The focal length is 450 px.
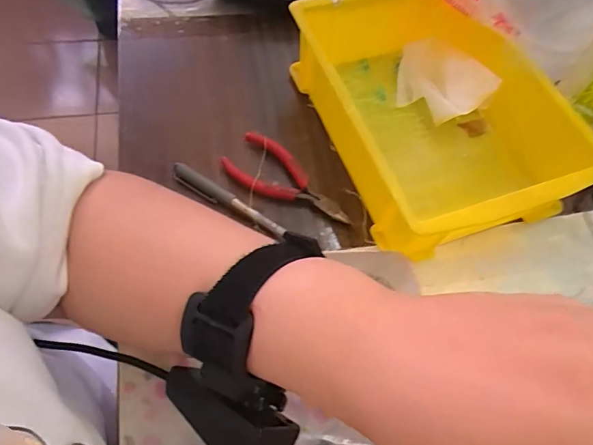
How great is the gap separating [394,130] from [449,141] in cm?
5.2

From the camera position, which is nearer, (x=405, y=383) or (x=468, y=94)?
(x=405, y=383)

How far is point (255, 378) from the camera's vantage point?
20.2cm

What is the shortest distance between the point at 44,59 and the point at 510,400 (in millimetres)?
1739

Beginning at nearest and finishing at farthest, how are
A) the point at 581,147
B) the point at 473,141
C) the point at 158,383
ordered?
1. the point at 158,383
2. the point at 581,147
3. the point at 473,141

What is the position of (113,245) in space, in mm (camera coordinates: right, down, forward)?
(-97, 12, 241)

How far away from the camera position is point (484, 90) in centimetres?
39.4

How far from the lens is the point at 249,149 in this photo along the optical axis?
15.71 inches

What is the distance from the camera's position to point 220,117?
0.430 meters

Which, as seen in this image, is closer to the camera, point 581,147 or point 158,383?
point 158,383

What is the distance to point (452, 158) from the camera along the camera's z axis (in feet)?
1.353

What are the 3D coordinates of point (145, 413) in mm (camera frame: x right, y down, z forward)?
(-98, 124, 294)

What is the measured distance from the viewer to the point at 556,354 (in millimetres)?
141

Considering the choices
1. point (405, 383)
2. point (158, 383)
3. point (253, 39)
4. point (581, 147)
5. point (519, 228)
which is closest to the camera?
point (405, 383)

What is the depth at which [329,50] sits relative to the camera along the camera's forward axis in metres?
0.425

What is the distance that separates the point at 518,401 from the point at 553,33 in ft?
1.201

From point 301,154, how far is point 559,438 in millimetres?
322

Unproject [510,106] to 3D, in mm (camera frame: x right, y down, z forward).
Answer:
(192, -104, 402)

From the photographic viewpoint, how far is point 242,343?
0.189 m

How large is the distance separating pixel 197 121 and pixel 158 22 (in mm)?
127

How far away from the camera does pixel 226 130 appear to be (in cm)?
41.6

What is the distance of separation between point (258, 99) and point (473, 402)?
360 mm

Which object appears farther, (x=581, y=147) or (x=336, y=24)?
(x=336, y=24)
